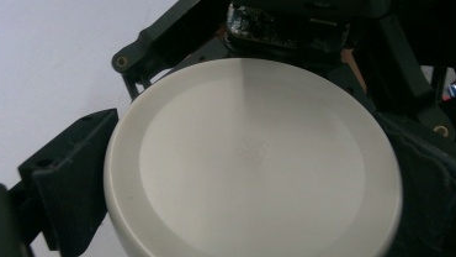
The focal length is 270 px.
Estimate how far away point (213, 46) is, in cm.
12.1
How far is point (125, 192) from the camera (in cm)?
6.7
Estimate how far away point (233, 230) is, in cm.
6.4
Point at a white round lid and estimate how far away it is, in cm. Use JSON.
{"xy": [253, 181], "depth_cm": 7.2}
